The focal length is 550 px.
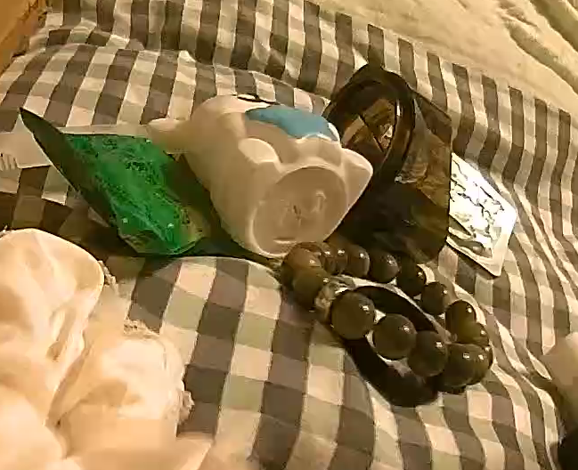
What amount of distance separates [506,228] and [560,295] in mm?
42

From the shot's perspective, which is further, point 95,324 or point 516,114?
point 516,114

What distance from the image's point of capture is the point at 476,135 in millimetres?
288

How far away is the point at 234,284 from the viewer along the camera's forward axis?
146 mm

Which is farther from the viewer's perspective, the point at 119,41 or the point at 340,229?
the point at 119,41

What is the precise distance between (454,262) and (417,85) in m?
0.106

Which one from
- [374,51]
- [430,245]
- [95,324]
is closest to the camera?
[95,324]

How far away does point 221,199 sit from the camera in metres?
0.165

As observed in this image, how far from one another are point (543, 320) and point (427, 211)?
0.079 metres

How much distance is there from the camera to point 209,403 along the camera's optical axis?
0.116m

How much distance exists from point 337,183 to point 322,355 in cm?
6.0

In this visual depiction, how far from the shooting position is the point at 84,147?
15.8 cm

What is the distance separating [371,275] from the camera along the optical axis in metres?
0.189

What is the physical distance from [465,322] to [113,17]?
218 mm

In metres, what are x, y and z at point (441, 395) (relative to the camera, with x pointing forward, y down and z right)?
(0.145, 0.042, 0.044)

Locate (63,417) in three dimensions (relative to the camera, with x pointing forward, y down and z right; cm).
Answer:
(7.9, 2.9, -3.6)

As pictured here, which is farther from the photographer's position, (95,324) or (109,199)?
(109,199)

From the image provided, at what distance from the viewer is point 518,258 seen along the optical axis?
0.248 m

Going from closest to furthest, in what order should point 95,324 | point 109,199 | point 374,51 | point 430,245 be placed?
point 95,324 < point 109,199 < point 430,245 < point 374,51

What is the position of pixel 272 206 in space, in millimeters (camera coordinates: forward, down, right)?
(163, -8, -5)

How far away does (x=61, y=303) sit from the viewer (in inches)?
3.54

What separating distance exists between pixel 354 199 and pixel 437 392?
0.223 feet

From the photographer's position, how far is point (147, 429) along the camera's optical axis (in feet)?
0.277
